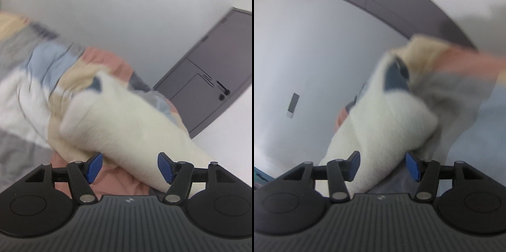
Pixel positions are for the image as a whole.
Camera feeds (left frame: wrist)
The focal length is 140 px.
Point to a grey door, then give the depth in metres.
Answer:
(227, 67), 0.981 metres

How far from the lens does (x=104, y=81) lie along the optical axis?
28.0 cm

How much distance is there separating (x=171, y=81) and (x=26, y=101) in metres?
1.589

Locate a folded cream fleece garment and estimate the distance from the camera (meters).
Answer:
(127,126), 0.233 meters

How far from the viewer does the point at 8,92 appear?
187 millimetres

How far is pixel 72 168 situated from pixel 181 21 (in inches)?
67.67

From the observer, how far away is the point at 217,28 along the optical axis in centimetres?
116.2

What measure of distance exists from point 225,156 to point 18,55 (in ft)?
3.741

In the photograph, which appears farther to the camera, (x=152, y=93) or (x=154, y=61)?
(x=154, y=61)

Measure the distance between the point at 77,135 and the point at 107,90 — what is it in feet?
0.345

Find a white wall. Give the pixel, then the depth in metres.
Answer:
[131,23], 1.203 metres

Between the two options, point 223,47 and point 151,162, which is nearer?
point 151,162

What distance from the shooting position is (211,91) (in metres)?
1.079

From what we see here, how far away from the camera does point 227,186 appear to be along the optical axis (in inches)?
2.36

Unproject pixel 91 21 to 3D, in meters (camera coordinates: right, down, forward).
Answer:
(-0.349, -1.022, 1.132)

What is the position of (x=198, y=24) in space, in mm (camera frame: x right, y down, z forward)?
(821, -1160, 1201)

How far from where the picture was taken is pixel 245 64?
0.824m

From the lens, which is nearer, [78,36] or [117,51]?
[78,36]

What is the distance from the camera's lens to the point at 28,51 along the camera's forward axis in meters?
0.302

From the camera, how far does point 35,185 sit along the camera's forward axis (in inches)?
2.51
